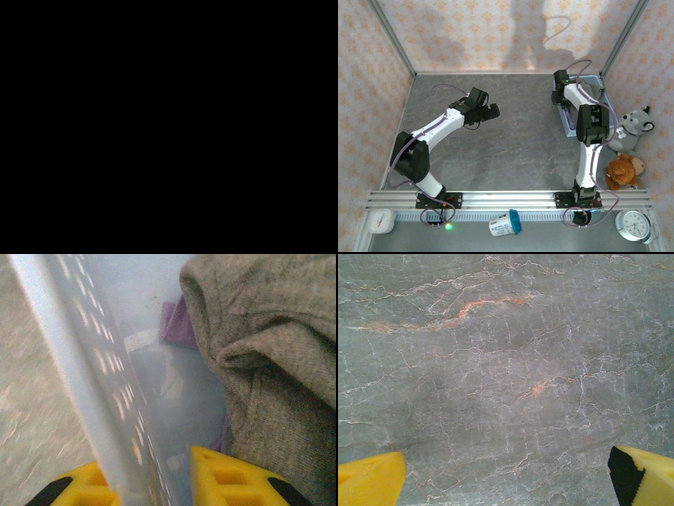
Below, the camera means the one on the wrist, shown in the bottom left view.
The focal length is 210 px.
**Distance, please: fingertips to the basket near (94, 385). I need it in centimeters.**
5.5

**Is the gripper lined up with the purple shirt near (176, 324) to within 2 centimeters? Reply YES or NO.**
NO

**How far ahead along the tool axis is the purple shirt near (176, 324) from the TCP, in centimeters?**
6.1

